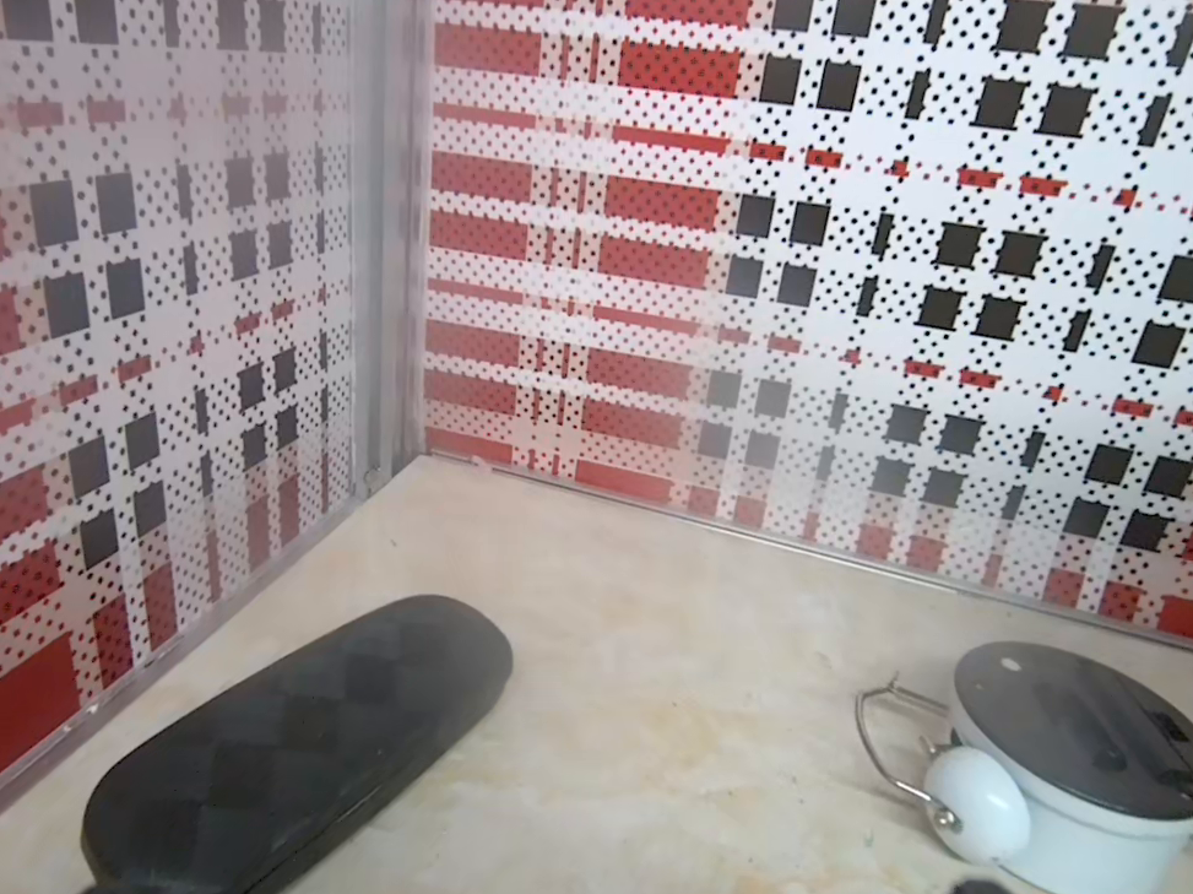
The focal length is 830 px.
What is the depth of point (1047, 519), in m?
0.49
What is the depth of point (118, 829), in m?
0.24
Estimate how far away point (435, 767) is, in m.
0.32
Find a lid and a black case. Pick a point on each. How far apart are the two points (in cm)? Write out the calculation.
Lid: pixel (1082, 724), depth ≈ 30.4 cm
Black case: pixel (272, 769), depth ≈ 26.5 cm
Offset across the image ≈ 28.5 cm
Depth offset = 30.4 − 26.5 = 3.9 cm
Distance = √(offset across the image² + depth offset²) = √(28.5² + 3.9²) = 28.8 cm
